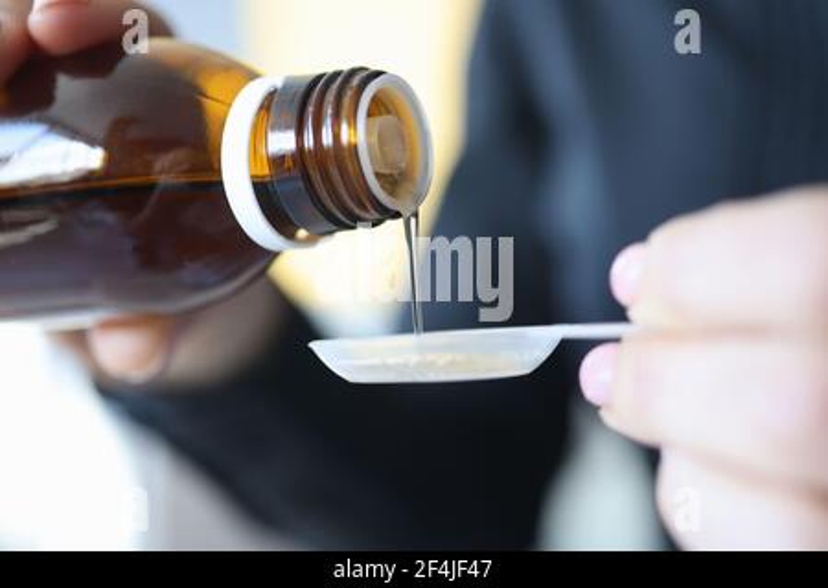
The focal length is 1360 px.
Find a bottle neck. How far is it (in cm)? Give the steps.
Position in the image: (339, 153)
Opposite edges: (229, 197), (424, 118)
Size in pixels = sqrt((424 - 229)^2 + (197 - 118)^2) = 210 px
Physical size: about 3.9 cm
Distance = focal length * physical size / size in pixels = 1360 * 3.9 / 210 = 25.3 cm
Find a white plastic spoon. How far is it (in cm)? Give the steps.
Position in the image: (453, 353)
Opposite edges: (324, 361), (633, 327)
Size in pixels = sqrt((633 - 324)^2 + (361 - 327)^2) = 311 px
Physical size: about 6.8 cm
Distance = focal length * physical size / size in pixels = 1360 * 6.8 / 311 = 29.7 cm
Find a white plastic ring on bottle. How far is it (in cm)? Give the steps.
Position in the image: (241, 166)
Opposite edges: (241, 90), (260, 245)
Size in pixels = sqrt((260 - 241)^2 + (245 - 90)^2) = 156 px
Physical size: about 2.9 cm
Distance = focal length * physical size / size in pixels = 1360 * 2.9 / 156 = 25.3 cm
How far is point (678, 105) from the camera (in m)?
0.332
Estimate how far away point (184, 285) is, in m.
0.270
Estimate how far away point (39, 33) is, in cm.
28.0
